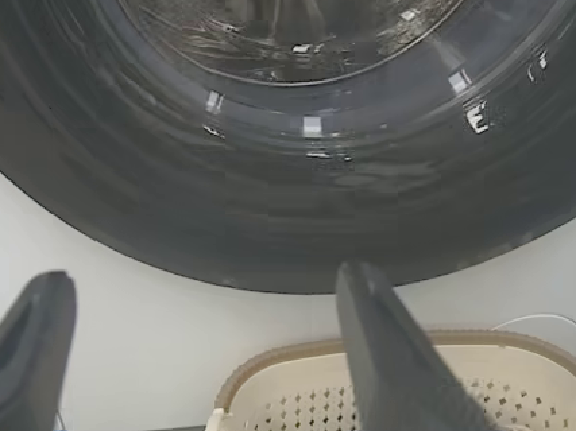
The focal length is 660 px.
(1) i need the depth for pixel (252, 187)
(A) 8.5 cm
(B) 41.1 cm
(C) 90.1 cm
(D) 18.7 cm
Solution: (B)
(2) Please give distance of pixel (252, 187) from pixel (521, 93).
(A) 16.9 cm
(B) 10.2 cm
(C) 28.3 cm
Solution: (A)
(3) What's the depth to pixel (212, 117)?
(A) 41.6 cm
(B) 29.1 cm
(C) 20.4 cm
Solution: (A)
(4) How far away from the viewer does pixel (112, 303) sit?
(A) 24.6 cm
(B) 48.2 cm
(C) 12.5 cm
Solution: (B)
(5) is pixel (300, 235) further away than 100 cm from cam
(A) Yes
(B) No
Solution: (B)
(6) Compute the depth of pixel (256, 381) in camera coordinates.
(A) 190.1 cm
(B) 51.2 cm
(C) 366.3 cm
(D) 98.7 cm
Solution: (B)
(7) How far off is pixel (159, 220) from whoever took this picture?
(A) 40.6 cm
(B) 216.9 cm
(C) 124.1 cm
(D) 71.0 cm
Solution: (A)
